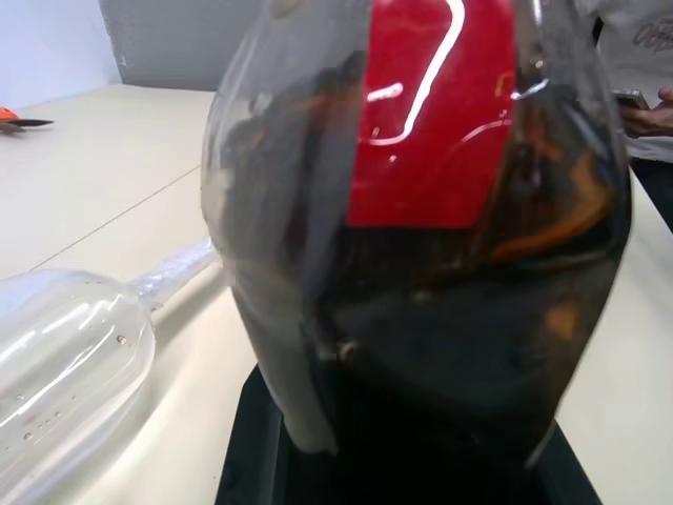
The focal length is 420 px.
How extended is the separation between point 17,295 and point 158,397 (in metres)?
0.07

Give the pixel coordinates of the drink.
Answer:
[451, 359]

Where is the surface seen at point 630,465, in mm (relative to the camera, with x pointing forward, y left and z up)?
(146, -105, -76)

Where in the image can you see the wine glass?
(63, 359)

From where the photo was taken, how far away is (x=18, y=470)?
13.1 cm

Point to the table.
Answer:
(136, 189)

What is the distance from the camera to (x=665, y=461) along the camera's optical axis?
0.15 metres

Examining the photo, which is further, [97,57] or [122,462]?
[97,57]

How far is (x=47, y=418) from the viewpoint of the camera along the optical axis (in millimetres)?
134

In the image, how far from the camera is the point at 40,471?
136mm

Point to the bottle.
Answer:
(421, 243)

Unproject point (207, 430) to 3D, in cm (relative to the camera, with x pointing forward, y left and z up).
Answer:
(16.0, 5.0, -6.9)

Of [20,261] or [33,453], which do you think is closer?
[33,453]

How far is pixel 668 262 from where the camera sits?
25.0cm

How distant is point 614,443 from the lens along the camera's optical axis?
0.15 m

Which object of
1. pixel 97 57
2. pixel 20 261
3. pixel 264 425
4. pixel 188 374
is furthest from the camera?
pixel 97 57

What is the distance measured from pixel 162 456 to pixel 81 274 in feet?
0.24

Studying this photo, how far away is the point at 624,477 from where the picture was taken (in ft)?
0.47

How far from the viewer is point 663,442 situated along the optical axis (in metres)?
0.15

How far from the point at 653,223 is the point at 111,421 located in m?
0.35

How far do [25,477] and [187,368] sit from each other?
66 millimetres
